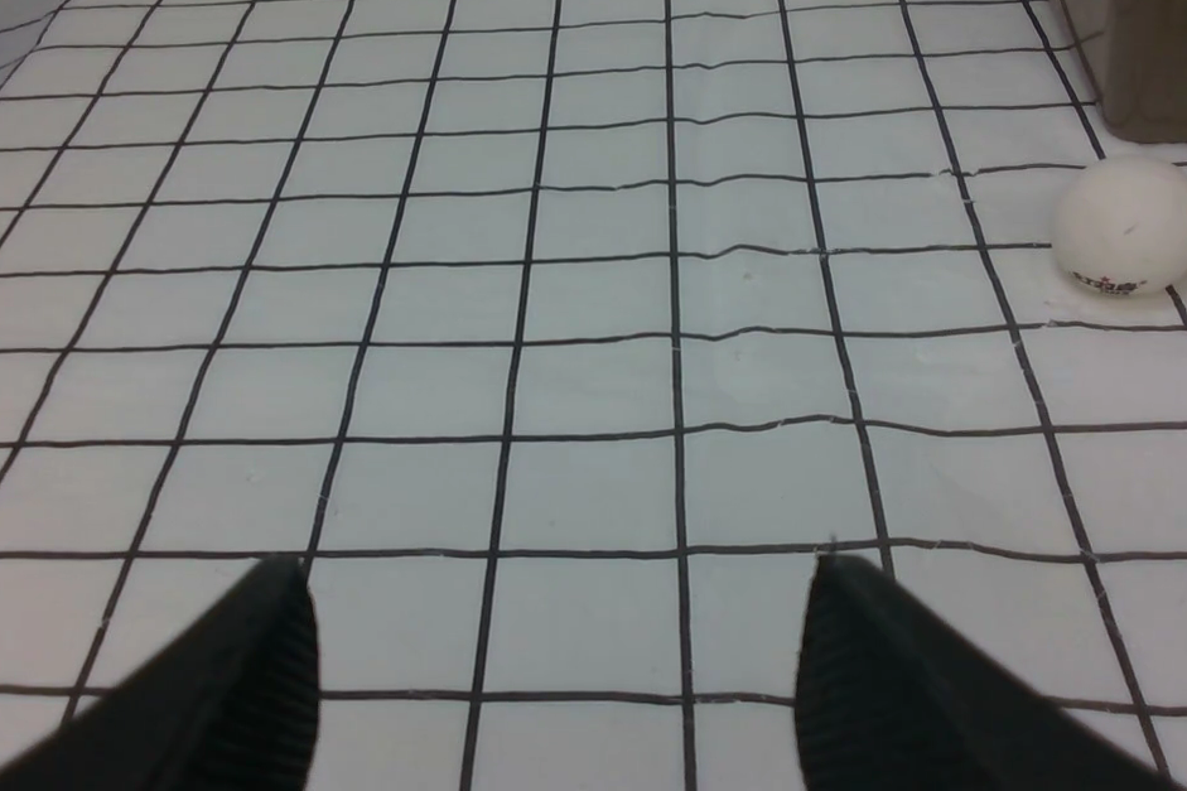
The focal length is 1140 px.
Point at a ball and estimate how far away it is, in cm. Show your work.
Pixel: (1130, 212)
Opposite edges: (1129, 157), (1129, 294)
Size in the image = 294 - 157 = 137 px
True size ~ 3.8 cm
Depth = focal length * true size / size in the image = 1140 * 3.8 / 137 = 31.6 cm
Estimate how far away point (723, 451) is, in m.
0.304
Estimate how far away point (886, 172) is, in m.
0.390
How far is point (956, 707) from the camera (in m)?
0.085
